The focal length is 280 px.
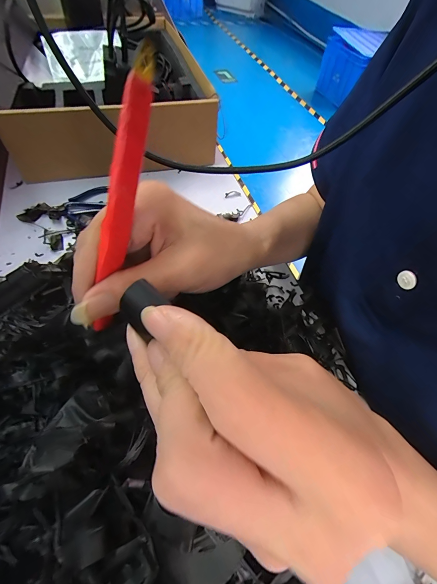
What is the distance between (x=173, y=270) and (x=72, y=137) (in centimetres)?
32.8

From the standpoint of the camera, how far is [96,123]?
1.130 ft

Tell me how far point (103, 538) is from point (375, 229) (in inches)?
9.19

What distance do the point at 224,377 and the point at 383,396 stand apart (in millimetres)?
194

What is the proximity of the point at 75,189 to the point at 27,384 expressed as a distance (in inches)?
11.00

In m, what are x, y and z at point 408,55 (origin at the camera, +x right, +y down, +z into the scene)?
(0.122, -0.151, 0.179)

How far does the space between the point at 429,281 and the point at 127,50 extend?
38.3 cm

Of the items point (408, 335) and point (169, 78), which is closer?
point (408, 335)

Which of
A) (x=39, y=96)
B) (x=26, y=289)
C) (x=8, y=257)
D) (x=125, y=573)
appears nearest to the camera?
(x=125, y=573)

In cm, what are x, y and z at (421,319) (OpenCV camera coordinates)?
(12.4, 1.7, 17.0)

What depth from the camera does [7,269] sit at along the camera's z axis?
0.935 feet

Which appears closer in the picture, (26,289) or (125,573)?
(125,573)

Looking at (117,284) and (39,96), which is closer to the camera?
(117,284)

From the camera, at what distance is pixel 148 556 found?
0.379 feet

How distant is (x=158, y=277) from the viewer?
0.140 m

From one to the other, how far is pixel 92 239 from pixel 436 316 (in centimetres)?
19.0

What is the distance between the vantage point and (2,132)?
0.317m

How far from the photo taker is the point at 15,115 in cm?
29.7

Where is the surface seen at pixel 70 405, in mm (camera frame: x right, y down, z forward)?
(-86, 66, 161)

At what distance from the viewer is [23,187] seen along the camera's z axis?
35.6cm

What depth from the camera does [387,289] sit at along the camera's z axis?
186 mm

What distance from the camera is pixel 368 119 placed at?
17.3cm

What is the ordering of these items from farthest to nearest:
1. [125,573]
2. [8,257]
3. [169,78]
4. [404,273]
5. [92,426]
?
[169,78] → [8,257] → [404,273] → [92,426] → [125,573]
